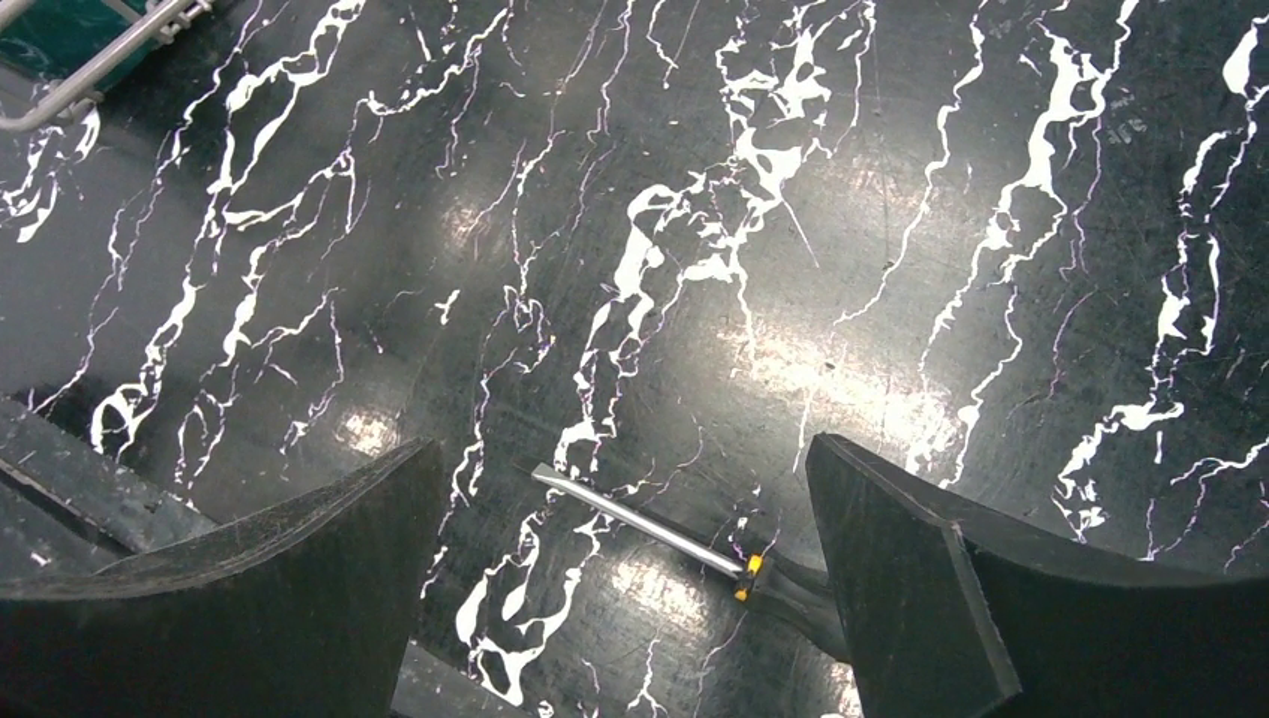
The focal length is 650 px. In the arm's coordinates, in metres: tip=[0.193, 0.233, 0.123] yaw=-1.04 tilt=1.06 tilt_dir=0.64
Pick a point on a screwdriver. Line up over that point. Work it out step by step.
Screwdriver: pixel (644, 524)
Spot straight below the gripper: (666, 458)
Offset right in the image: about -0.007 m
Offset up in the image: about -0.025 m
Image right, in the arm's axes = (cos(yaw), sin(yaw)) = (cos(-1.04), sin(-1.04)) = (0.506, -0.862)
Image up, in the arm's axes = (-sin(yaw), cos(yaw)) = (0.862, 0.506)
Move = offset right * image right + offset up * image up = -0.007 * (0.506, -0.862) + (-0.025) * (0.862, 0.506) = (-0.025, -0.007) m
Goal = tip + move = (0.193, 0.233) + (-0.025, -0.007) = (0.168, 0.226) m
Length of the move = sqrt((-0.025)^2 + (-0.007)^2) = 0.026 m
Lined up already (within 0.02 m)? 0.026 >= 0.02, so no
